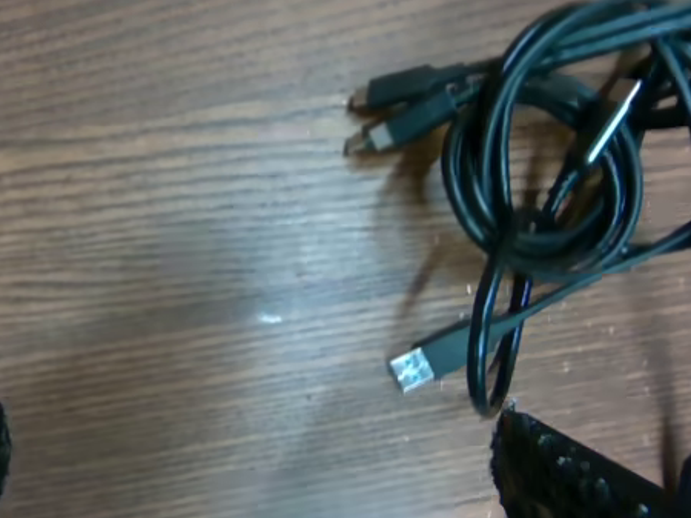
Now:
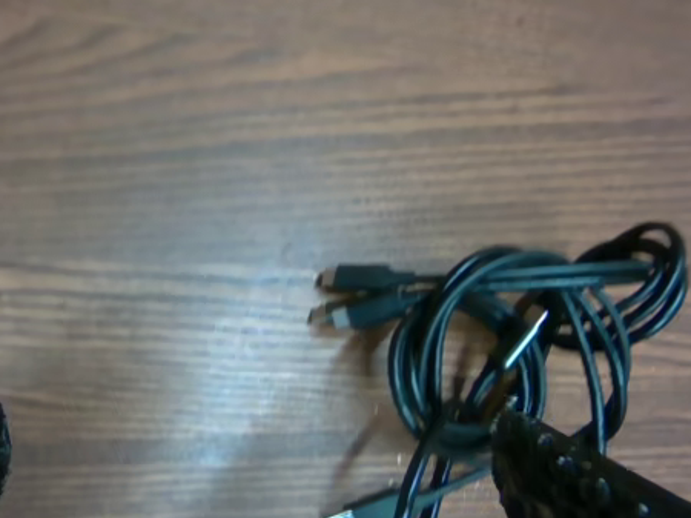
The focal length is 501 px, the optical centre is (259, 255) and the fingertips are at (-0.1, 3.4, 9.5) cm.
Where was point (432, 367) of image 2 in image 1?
[498, 166]
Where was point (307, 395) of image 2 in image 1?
[355, 235]
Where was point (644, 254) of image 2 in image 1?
out of view
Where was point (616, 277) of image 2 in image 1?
out of view
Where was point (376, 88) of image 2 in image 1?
out of view
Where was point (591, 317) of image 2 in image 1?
out of view
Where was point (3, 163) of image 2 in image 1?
out of view
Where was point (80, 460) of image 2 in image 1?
[120, 334]
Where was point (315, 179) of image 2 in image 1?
out of view
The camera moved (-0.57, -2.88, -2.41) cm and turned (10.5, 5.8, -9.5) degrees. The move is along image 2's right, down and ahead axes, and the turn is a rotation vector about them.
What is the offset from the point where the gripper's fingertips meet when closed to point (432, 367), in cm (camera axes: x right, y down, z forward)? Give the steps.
Match in image 1: (498, 166)
Lens distortion: small
Without the rotation = (498, 166) rotated by (-10.5, -5.8, 9.5) degrees = (440, 295)
Disparity in y = 295 − 367 = -72 px
Pixels from centre = 295 − 255 = 40 px
Depth = (focal length × move down − pixels from centre × move ahead) ÷ disparity = (501 × (-2.88) − 40 × (-2.41)) ÷ (-72) = (-1442.88 − (-96.4)) ÷ (-72) = -1346.48 ÷ (-72) = 18.7 cm
Right of the camera = (x − centre x) × depth ÷ focal length = (432 − 259) × 18.7 ÷ 501 = 6.5 cm
Down from the camera = (y − centre y) × depth ÷ focal length = (367 − 255) × 18.7 ÷ 501 = 4.2 cm
From the fingertips = (right, down, depth) − fingertips = (6.5, 4.2, 18.7) − (-0.1, 3.4, 9.5) = (6.6, 0.8, 9.2) cm
Would closing now pinch that exact spot? no
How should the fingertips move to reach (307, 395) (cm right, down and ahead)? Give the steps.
Match in image 1: (355, 235)
Lens distortion: small
Without the rotation = (355, 235) rotated by (-10.5, -5.8, 9.5) degrees = (299, 339)
Disparity in y = 339 − 395 = -56 px
Pixels from centre = 339 − 255 = 84 px
Depth = (focal length × move down − pixels from centre × move ahead) ÷ disparity = (501 × (-2.88) − 84 × (-2.41)) ÷ (-56) = (-1442.88 − (-202.44)) ÷ (-56) = -1240.44 ÷ (-56) = 22.2 cm
Right of the camera = (x − centre x) × depth ÷ focal length = (307 − 259) × 22.2 ÷ 501 = 2.1 cm
Down from the camera = (y − centre y) × depth ÷ focal length = (395 − 255) × 22.2 ÷ 501 = 6.2 cm
From the fingertips = (right, down, depth) − fingertips = (2.1, 6.2, 22.2) − (-0.1, 3.4, 9.5) = (2.2, 2.8, 12.7) cm
Would closing now pinch that exact spot? no
